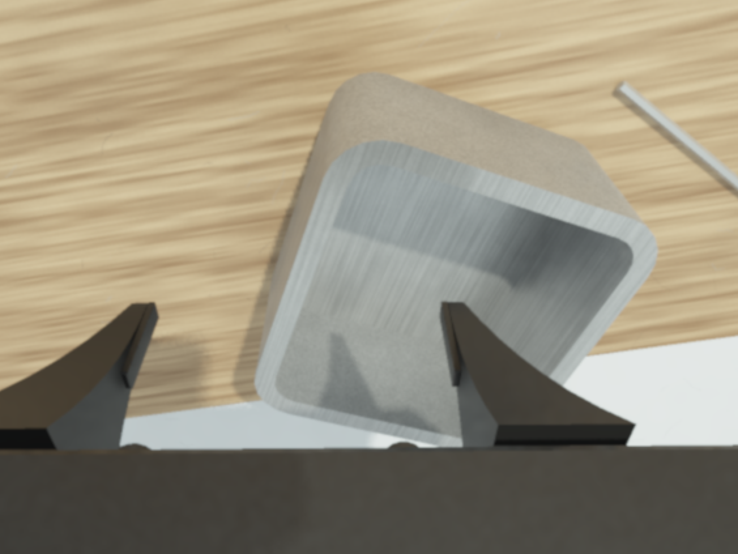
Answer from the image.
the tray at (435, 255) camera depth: 21 cm.
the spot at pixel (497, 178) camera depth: 14 cm.
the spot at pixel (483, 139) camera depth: 16 cm.
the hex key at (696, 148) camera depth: 19 cm.
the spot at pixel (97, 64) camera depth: 17 cm.
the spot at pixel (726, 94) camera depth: 18 cm.
